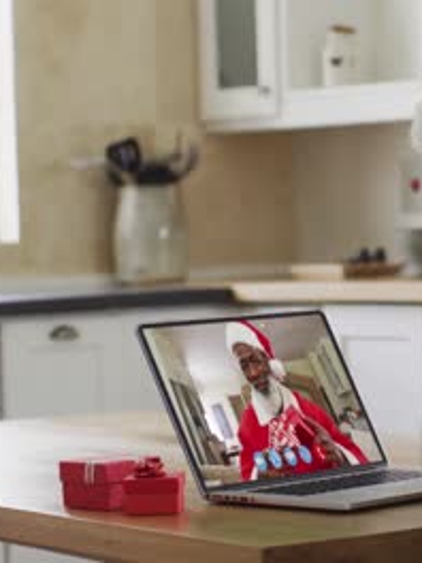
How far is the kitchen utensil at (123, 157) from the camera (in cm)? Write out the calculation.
Edges: (104, 155), (143, 155)
Real size ≈ 11.2 cm
Size in pixels = 143 - 104 = 39 px
Focal length ≈ 1990 px
Distance = focal length × real size / size in pixels = 1990 × 11.2 / 39 = 571.5 cm
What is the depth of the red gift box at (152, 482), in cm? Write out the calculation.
Edges: (122, 485), (184, 485)
Real size ≈ 7.4 cm
Size in pixels = 184 - 122 = 62 px
Distance = focal length × real size / size in pixels = 1990 × 7.4 / 62 = 237.5 cm
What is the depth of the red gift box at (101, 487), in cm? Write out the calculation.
Edges: (58, 469), (133, 469)
Real size ≈ 9.1 cm
Size in pixels = 133 - 58 = 75 px
Distance = focal length × real size / size in pixels = 1990 × 9.1 / 75 = 241.5 cm
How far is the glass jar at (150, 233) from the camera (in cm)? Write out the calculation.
Edges: (150, 185), (150, 282)
Real size ≈ 28.5 cm
Size in pixels = 282 - 185 = 97 px
Distance = focal length × real size / size in pixels = 1990 × 28.5 / 97 = 584.7 cm
